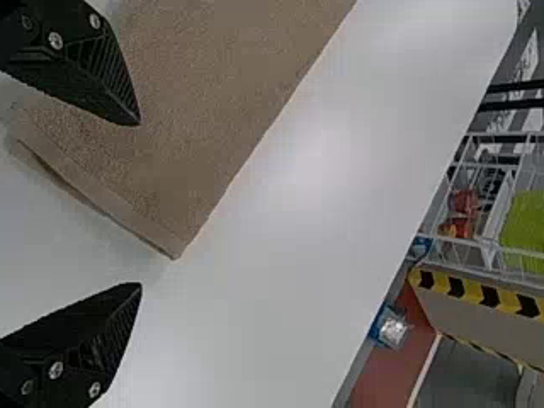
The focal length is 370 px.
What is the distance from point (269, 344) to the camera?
0.44 metres

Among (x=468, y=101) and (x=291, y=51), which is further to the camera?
(x=468, y=101)

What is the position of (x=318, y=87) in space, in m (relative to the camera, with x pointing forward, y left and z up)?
(0.451, -0.058, 0.143)

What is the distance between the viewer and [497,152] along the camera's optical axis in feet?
9.41

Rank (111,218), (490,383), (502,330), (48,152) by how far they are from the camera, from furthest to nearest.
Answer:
(490,383) > (502,330) > (111,218) > (48,152)

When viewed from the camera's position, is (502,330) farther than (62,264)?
Yes

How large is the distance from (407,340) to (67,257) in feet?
9.49

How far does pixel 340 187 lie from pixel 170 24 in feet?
0.96

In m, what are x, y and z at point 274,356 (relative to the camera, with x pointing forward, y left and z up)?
(0.446, -0.003, -0.184)

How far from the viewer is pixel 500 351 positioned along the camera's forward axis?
8.202ft

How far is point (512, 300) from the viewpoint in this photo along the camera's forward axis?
2.02 meters

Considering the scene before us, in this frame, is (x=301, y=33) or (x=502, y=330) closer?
(x=301, y=33)

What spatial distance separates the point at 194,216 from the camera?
0.34 metres

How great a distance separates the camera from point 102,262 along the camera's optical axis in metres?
0.30

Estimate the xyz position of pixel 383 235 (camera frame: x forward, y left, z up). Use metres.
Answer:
(0.591, -0.180, -0.051)

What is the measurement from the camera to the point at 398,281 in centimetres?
222.2

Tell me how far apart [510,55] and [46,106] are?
4.13m

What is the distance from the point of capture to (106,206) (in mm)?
289

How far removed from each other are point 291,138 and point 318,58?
108 mm

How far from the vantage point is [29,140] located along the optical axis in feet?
0.83

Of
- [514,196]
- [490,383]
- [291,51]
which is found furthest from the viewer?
[490,383]

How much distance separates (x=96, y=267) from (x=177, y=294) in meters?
0.08

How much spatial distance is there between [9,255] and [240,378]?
0.874 feet
